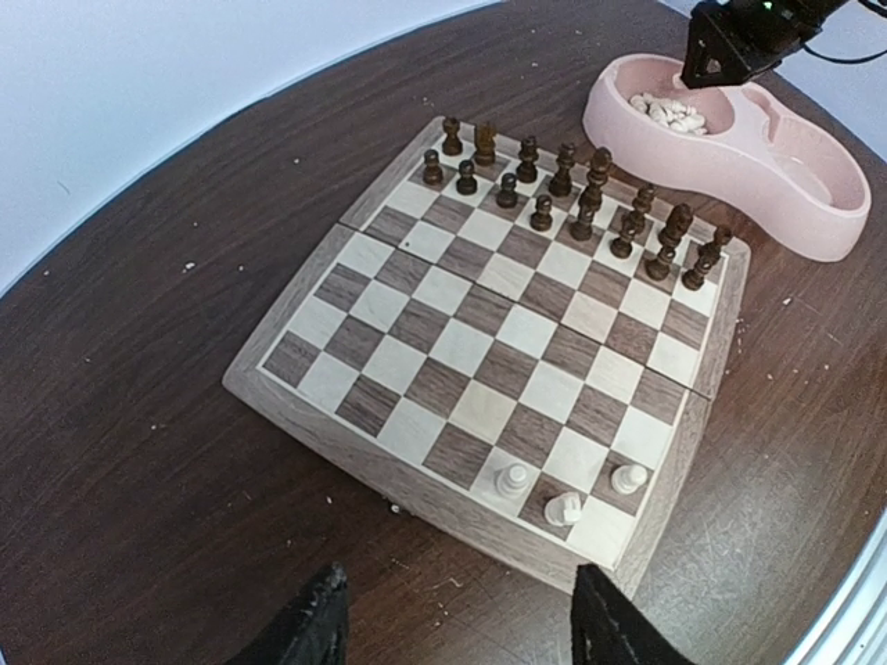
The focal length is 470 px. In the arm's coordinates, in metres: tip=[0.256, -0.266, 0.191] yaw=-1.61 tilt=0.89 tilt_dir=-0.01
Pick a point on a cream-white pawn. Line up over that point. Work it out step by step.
Cream-white pawn: pixel (513, 478)
Where the gripper would land: (469, 572)
Error right in the image ≈ 0.023 m
Error up in the image ≈ 0.049 m
Image right, in the arm's axes = (cos(yaw), sin(yaw)) = (cos(-1.61), sin(-1.61)) = (-0.039, -0.999)
Image up, in the arm's axes = (-sin(yaw), cos(yaw)) = (0.999, -0.039)
Move = error right × image right + error up × image up = 0.023 × (-0.039, -0.999) + 0.049 × (0.999, -0.039) = (0.048, -0.025) m
Target = tip + move = (0.256, -0.266) + (0.048, -0.025) = (0.304, -0.291) m
Length of the move = √(0.048² + (-0.025)²) = 0.054 m
Lined up already (within 0.02 m)? 0.054 ≥ 0.02, so no
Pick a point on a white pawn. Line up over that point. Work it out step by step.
White pawn: pixel (629, 477)
Where the gripper would land: (469, 572)
Error right in the image ≈ 0.086 m
Error up in the image ≈ 0.047 m
Image right, in the arm's axes = (cos(yaw), sin(yaw)) = (cos(-1.61), sin(-1.61)) = (-0.039, -0.999)
Image up, in the arm's axes = (-sin(yaw), cos(yaw)) = (0.999, -0.039)
Move = error right × image right + error up × image up = 0.086 × (-0.039, -0.999) + 0.047 × (0.999, -0.039) = (0.044, -0.088) m
Target = tip + move = (0.256, -0.266) + (0.044, -0.088) = (0.300, -0.354) m
Length of the move = √(0.044² + (-0.088)²) = 0.098 m
Lined up already (within 0.02 m)? 0.098 ≥ 0.02, so no
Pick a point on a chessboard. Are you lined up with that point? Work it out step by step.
Chessboard: pixel (451, 347)
Where the gripper would land: (469, 572)
Error right in the image ≈ -0.010 m
Error up in the image ≈ 0.134 m
Image right, in the arm's axes = (cos(yaw), sin(yaw)) = (cos(-1.61), sin(-1.61)) = (-0.039, -0.999)
Image up, in the arm's axes = (-sin(yaw), cos(yaw)) = (0.999, -0.039)
Move = error right × image right + error up × image up = -0.010 × (-0.039, -0.999) + 0.134 × (0.999, -0.039) = (0.134, 0.005) m
Target = tip + move = (0.256, -0.266) + (0.134, 0.005) = (0.390, -0.261) m
Length of the move = √(0.134² + 0.005²) = 0.134 m
Lined up (within 0.02 m)? 0.134 ≥ 0.02, so no
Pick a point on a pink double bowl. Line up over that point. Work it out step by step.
Pink double bowl: pixel (762, 160)
Where the gripper would land: (469, 572)
Error right in the image ≈ 0.256 m
Error up in the image ≈ 0.293 m
Image right, in the arm's axes = (cos(yaw), sin(yaw)) = (cos(-1.61), sin(-1.61)) = (-0.039, -0.999)
Image up, in the arm's axes = (-sin(yaw), cos(yaw)) = (0.999, -0.039)
Move = error right × image right + error up × image up = 0.256 × (-0.039, -0.999) + 0.293 × (0.999, -0.039) = (0.283, -0.267) m
Target = tip + move = (0.256, -0.266) + (0.283, -0.267) = (0.539, -0.533) m
Length of the move = √(0.283² + (-0.267)²) = 0.389 m
Lined up already (within 0.02 m)? 0.389 ≥ 0.02, so no
